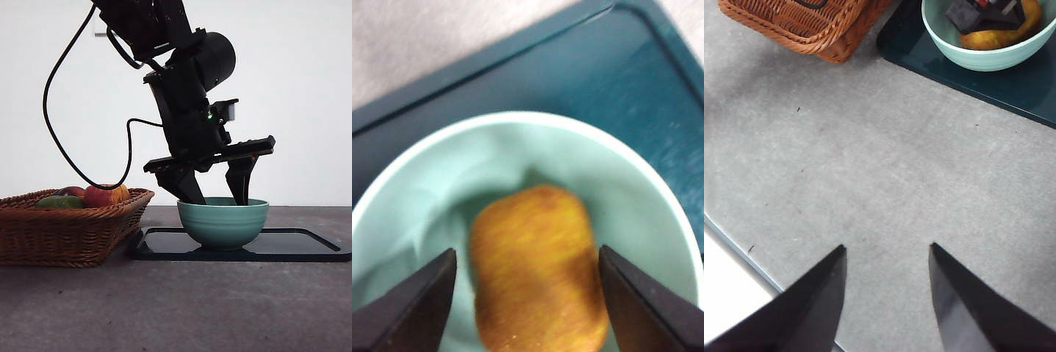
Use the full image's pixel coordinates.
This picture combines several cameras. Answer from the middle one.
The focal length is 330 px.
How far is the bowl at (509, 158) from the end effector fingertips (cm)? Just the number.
4.5
